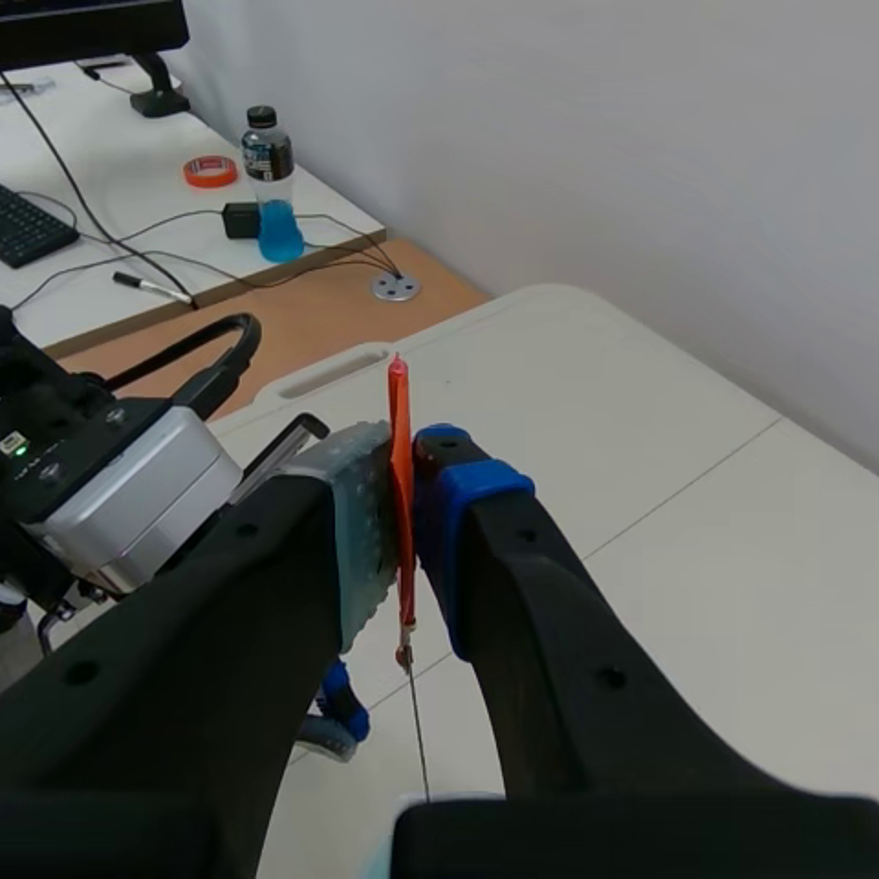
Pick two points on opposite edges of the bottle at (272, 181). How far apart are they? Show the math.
Actual size ≈ 22.4 cm
Endpoints: (258, 107), (287, 260)
Size in pixels = √((287 − 258)² + (260 − 107)²) = 156 px
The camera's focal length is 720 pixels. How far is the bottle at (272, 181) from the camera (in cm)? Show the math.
Distance = focal length × actual size / size in pixels = 720 × 22.4 / 156 = 103.4 cm
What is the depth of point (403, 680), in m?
0.43
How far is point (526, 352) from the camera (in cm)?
64.8
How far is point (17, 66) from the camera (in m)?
1.17
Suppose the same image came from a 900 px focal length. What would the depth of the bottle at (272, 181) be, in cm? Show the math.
Distance = focal length × actual size / size in pixels = 900 × 22.4 / 156 = 129.2 cm
